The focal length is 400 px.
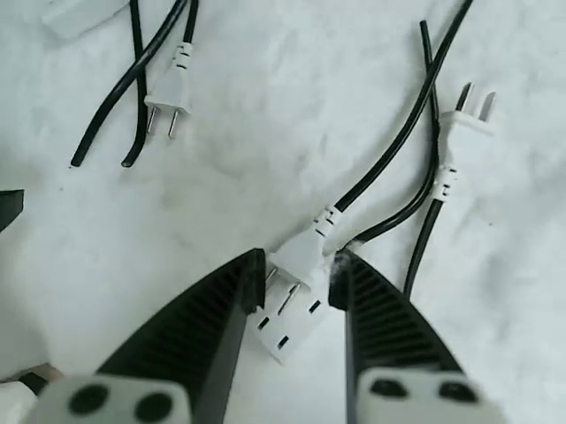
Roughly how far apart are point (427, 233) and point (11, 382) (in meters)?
0.223

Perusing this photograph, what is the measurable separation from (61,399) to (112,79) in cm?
19.5

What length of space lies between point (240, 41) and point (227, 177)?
7.2 cm

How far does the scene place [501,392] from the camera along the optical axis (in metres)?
0.175

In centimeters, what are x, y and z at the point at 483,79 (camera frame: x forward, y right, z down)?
(18.6, 8.9, -6.2)

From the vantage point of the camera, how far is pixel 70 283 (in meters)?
0.220

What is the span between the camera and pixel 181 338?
0.307ft

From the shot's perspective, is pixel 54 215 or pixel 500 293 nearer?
pixel 500 293

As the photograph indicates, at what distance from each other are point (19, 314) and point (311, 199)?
17.8 cm

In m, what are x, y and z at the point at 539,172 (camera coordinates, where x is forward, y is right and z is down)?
(0.178, 0.111, -0.018)

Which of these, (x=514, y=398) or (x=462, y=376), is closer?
(x=462, y=376)

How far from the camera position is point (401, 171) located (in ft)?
0.623

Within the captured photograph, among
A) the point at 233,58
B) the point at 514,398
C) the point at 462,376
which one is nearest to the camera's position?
the point at 462,376

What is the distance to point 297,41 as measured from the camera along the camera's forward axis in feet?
0.672

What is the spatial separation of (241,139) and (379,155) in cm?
7.1

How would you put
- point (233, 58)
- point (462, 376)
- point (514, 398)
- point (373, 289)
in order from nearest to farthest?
point (462, 376) < point (373, 289) < point (514, 398) < point (233, 58)

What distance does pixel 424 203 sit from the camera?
0.187 m

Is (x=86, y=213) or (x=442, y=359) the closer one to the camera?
(x=442, y=359)

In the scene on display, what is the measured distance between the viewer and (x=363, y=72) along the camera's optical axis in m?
0.197

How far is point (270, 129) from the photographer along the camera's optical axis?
0.204 metres

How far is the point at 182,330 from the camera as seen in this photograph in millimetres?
96

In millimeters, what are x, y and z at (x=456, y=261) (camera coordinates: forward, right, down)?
(182, 76, 23)

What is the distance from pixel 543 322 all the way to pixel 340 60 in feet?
0.501
